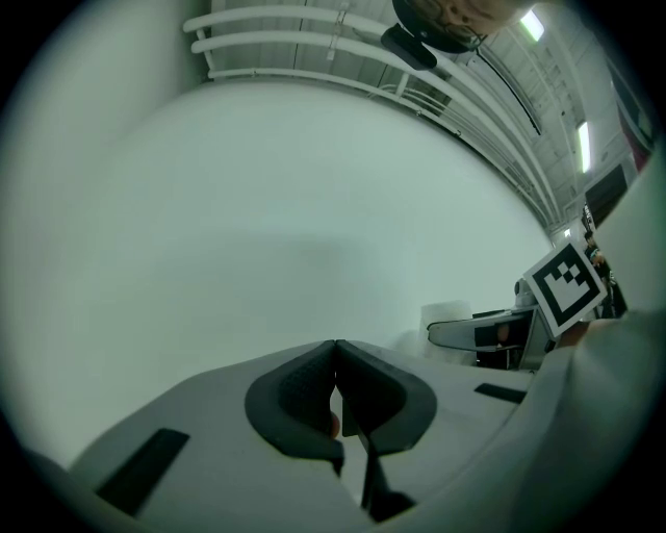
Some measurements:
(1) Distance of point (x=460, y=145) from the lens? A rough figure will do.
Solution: roughly 40 in
